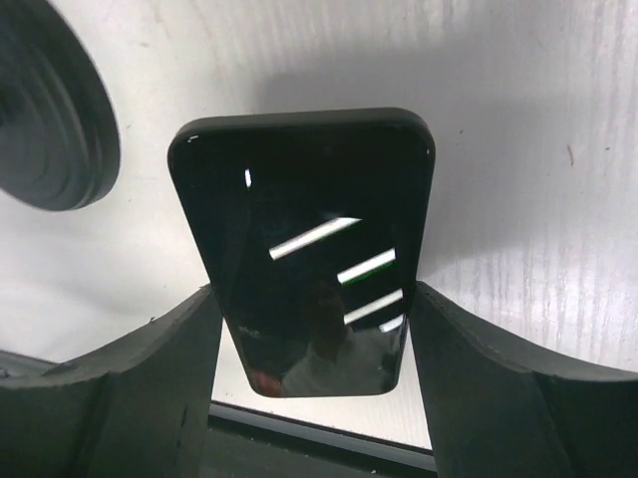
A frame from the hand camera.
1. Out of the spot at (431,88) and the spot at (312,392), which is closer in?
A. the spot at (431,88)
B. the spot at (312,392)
A
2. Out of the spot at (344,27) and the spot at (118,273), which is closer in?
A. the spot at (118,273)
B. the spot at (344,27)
B
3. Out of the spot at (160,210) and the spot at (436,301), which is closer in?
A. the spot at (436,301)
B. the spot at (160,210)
A
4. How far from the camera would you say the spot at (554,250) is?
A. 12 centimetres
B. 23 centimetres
A
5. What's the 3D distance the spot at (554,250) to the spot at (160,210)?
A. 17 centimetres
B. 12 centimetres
A
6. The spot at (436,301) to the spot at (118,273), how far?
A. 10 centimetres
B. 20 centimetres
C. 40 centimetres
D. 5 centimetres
B
